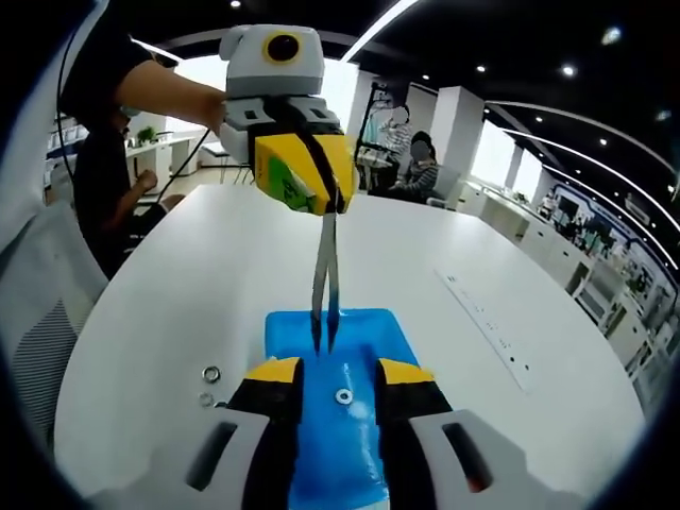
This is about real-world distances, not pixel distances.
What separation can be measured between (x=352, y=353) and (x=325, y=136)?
0.204 meters

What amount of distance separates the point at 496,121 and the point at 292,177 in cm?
596.2

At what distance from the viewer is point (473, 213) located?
2.698 meters

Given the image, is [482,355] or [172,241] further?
[172,241]

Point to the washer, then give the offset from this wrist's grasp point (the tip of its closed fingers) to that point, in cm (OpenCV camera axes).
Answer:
(342,396), offset (-0.3, 6.4, 5.3)

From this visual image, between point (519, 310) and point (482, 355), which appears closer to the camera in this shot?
point (482, 355)

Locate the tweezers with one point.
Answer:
[324,278]

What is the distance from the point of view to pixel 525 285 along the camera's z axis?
0.447 metres

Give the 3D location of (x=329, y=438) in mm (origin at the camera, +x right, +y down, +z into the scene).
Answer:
(-9, 147, 141)

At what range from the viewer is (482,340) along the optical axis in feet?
0.879

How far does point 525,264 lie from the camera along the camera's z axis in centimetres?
58.4

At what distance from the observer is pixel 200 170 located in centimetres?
357.7

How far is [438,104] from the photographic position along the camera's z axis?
11.067 ft

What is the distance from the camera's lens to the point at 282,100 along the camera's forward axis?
0.135m

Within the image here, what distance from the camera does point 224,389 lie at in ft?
0.520

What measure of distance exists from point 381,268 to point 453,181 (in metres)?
2.133

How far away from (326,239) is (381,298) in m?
0.243

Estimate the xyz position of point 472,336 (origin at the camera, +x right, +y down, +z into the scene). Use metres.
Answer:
(0.190, 0.112, 0.273)

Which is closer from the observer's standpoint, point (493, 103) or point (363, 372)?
point (363, 372)
